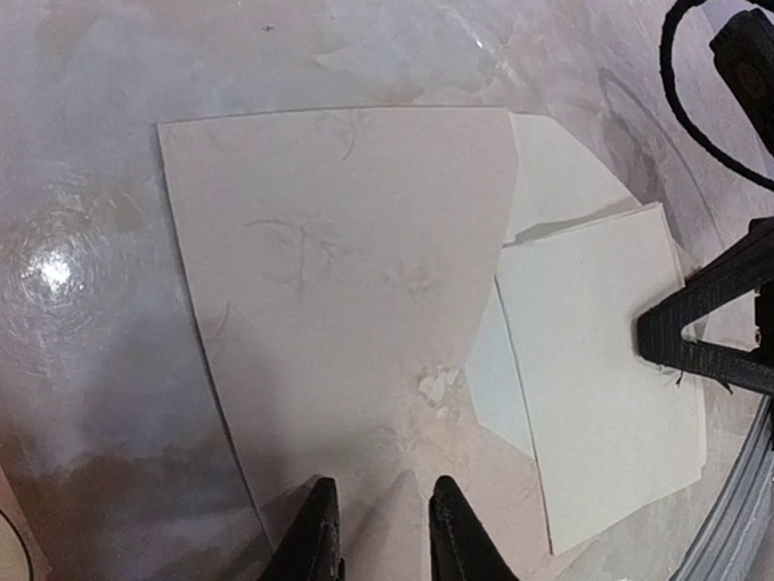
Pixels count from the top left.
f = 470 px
Input: In OpenGL-style texture coordinates with v = 0 at the bottom of the image, which has the greater v, the letter at 604,382 or the envelope at 338,249?
(a) the envelope
(b) the letter
Output: (a)
Input: If the gripper were lined up over the envelope at 338,249 but meant to reach the letter at 604,382, which way should it shift in the image, right or left?
(a) right
(b) left
Output: (a)
Input: If a horizontal line sweeps up the photo from its bottom edge, which would it touch first, the letter at 604,382 or the envelope at 338,249?
(a) the envelope
(b) the letter
Output: (b)
Input: The letter at 604,382 sits toward which compass direction, west or east, if this photo was taken with the camera level and looking north?
(a) east
(b) west
Output: (a)
